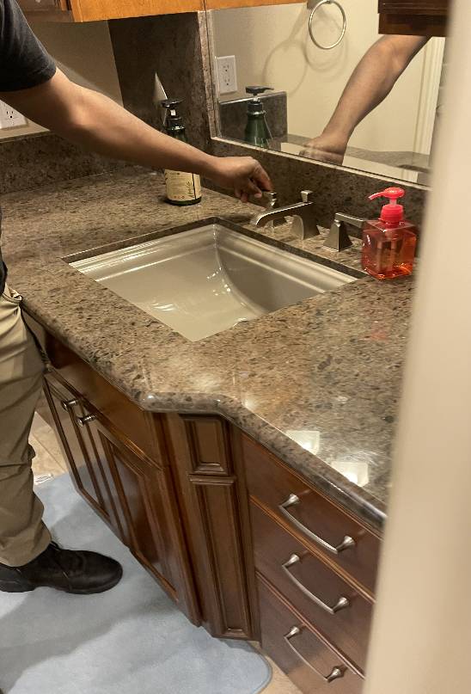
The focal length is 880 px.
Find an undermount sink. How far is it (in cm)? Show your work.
Position in the image: (210, 278)
Opposite edges: (73, 265), (351, 280)
Size in pixels = √((351 - 73)² + (280 - 265)²) = 278 px
Real size ≈ 54.9 cm
Distance = focal length · real size / size in pixels = 880 · 54.9 / 278 = 173.8 cm
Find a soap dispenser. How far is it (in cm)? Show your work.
Position in the image: (179, 179)
Opposite edges: (169, 99), (185, 204)
Size in pixels = √((185 - 169)² + (204 - 99)²) = 106 px
Real size ≈ 22.4 cm
Distance = focal length · real size / size in pixels = 880 · 22.4 / 106 = 186.0 cm
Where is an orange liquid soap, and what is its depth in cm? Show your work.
Position in the image: (388, 240)
Opposite edges: (386, 279), (392, 187)
Size in pixels = √((392 - 386)² + (279 - 187)²) = 92 px
Real size ≈ 15.3 cm
Distance = focal length · real size / size in pixels = 880 · 15.3 / 92 = 146.3 cm
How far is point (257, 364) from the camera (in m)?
1.289
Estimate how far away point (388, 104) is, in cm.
148.7
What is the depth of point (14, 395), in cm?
159.7
